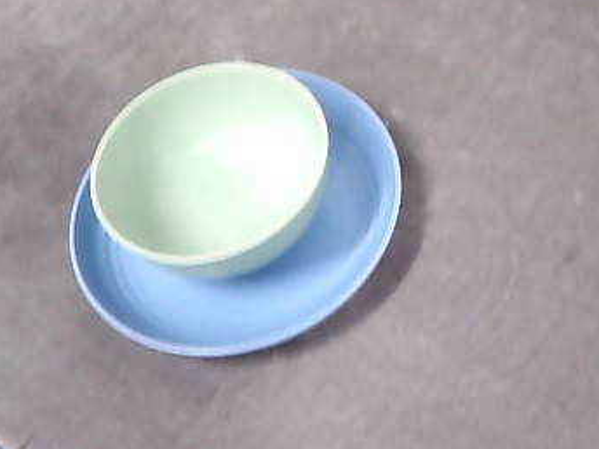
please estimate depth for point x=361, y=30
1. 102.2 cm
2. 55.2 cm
2
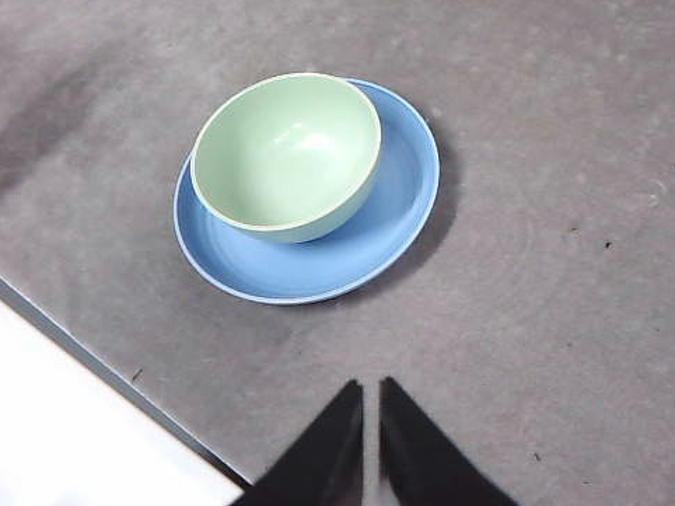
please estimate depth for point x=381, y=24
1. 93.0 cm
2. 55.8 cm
2
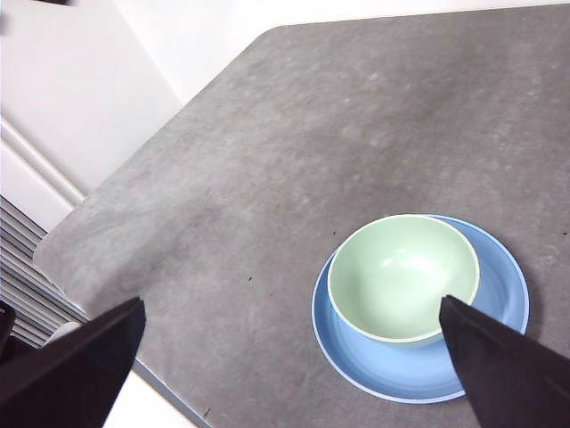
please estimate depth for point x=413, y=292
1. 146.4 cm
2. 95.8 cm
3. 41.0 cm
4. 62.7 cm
3
